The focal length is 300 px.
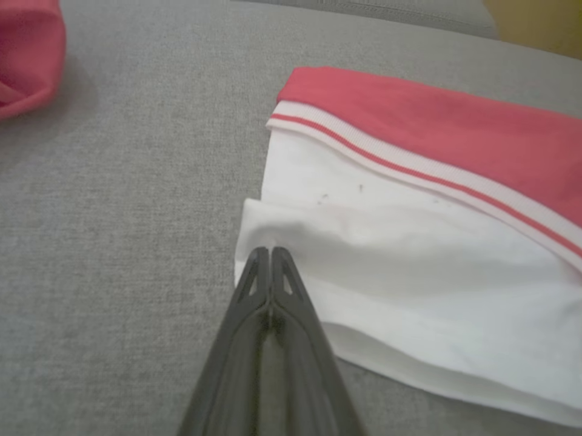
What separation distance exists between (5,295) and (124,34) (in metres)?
0.183

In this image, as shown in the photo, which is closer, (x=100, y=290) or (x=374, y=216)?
(x=100, y=290)

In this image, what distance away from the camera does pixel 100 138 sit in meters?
0.132

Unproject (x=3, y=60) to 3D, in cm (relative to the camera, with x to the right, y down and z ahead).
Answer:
(-12.2, -6.8, 11.4)

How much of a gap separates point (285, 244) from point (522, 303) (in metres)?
0.093

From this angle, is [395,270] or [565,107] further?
[565,107]

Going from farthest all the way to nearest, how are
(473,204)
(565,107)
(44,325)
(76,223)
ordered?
(565,107) > (473,204) > (76,223) > (44,325)

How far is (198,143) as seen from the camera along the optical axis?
0.462 ft

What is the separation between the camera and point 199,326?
0.096 metres

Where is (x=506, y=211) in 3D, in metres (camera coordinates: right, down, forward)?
(0.091, -0.003, 0.130)

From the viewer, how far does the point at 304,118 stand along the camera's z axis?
0.503 ft

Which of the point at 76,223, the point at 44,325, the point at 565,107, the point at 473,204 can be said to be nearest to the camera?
the point at 44,325

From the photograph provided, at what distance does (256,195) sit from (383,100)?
0.291 ft

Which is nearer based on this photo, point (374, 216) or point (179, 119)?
point (374, 216)

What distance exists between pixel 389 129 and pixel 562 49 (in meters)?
0.614

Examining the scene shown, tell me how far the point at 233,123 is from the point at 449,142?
111mm

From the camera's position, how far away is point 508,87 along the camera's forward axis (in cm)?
23.9

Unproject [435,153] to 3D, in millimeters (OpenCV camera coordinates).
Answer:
(70, -31, 150)

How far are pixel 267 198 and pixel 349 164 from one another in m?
0.045

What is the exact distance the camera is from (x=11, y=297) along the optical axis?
88mm

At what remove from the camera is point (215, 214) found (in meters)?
0.120

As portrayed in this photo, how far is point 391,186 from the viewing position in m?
0.140

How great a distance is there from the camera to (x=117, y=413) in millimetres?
79
